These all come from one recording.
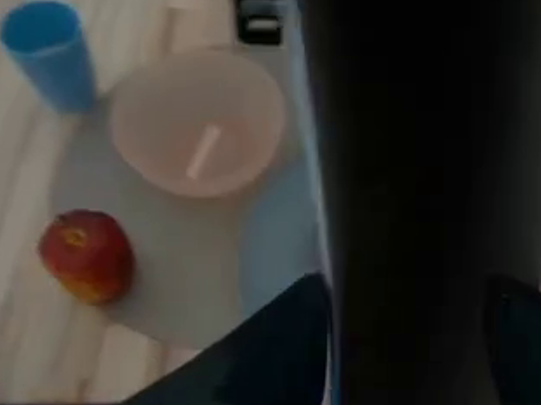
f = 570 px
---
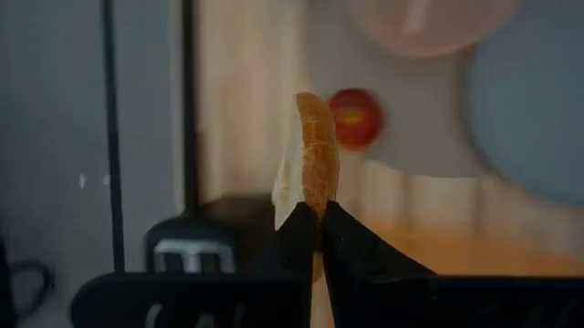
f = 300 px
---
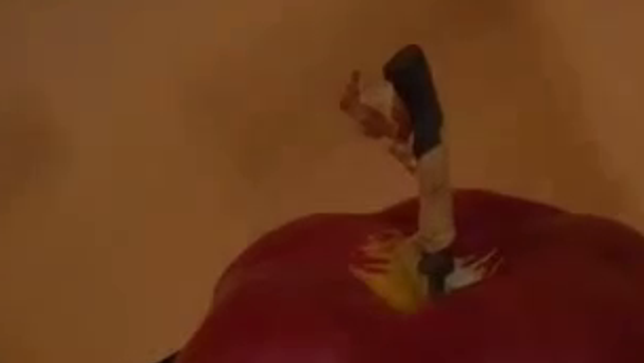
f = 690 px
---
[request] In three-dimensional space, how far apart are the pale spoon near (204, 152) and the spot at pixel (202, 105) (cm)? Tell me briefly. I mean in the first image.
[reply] About 5.4 centimeters.
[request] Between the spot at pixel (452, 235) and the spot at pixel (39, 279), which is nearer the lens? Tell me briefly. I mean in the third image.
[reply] The spot at pixel (452, 235), it seems.
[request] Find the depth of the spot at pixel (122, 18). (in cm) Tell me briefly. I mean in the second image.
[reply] 140.1 centimeters from the camera.
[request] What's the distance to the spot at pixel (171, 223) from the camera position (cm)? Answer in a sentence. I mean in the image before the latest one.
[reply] It's 30.6 centimeters away.
